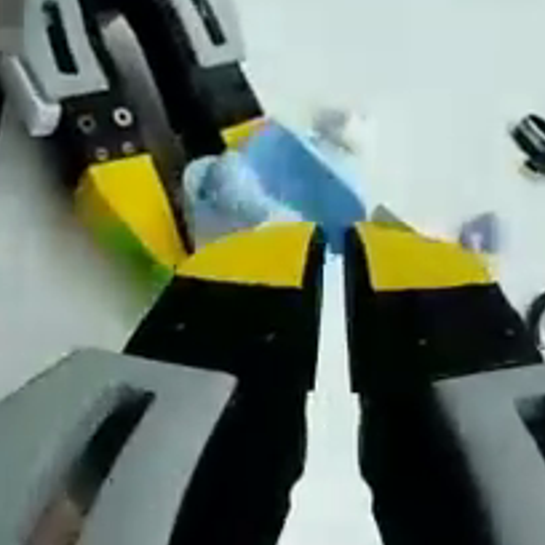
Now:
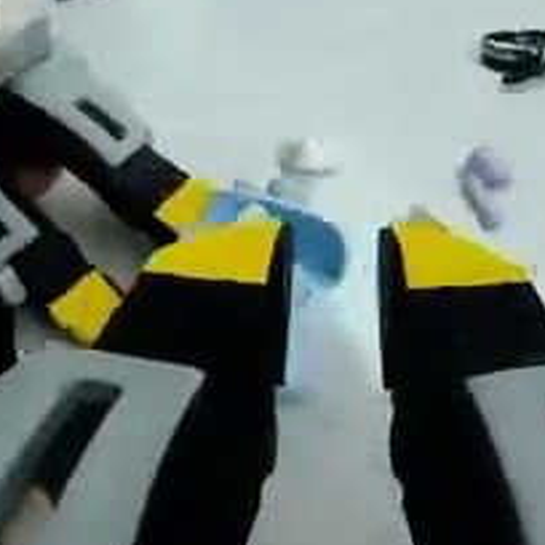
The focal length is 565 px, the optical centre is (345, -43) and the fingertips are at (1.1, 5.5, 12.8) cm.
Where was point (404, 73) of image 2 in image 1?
[449, 102]
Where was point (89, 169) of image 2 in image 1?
[168, 48]
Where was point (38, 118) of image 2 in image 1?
out of view
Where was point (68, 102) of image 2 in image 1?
out of view
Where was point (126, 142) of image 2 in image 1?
[221, 50]
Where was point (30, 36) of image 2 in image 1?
out of view
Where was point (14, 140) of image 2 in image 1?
out of view
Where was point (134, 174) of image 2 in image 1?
[216, 83]
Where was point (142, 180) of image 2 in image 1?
[222, 93]
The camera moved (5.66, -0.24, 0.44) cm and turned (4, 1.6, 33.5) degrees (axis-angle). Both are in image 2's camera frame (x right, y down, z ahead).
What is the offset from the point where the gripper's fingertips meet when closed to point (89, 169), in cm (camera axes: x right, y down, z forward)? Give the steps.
In image 1: (168, 48)
Lens distortion: too large to triangulate
Estimated depth ≈ 17.7 cm
Right of the camera ≈ -9.1 cm
Down from the camera ≈ 7.6 cm
From the fingertips = (right, down, depth) - fingertips = (-9.1, 7.6, 17.7) - (1.1, 5.5, 12.8) = (-10.2, 2.1, 4.9) cm
Between the fingers? no
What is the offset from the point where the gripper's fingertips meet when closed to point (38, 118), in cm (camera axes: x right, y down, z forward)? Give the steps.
In image 1: out of view, so can't triangulate
Estimated depth ≈ 18.3 cm
Right of the camera ≈ -11.4 cm
Down from the camera ≈ 6.0 cm
From the fingertips = (right, down, depth) - fingertips = (-11.4, 6.0, 18.3) - (1.1, 5.5, 12.8) = (-12.5, 0.5, 5.5) cm
Between the fingers? no
